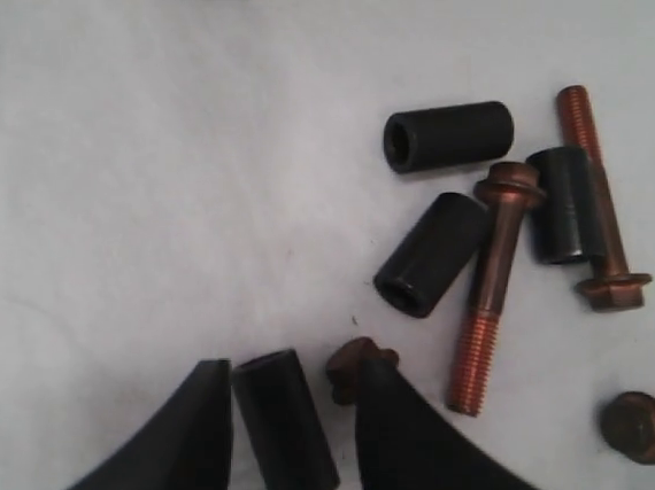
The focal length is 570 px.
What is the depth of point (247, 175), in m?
0.154
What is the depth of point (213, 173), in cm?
15.2
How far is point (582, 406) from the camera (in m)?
0.172
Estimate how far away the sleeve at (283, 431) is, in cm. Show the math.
Actual size ≈ 1.7 cm
Endpoints: (251, 442), (318, 420)
Apparent size = √((318 - 251)² + (442 - 420)²) = 71 px
Depth = focal length × actual size / apparent size = 570 × 1.7 / 71 = 13.6 cm
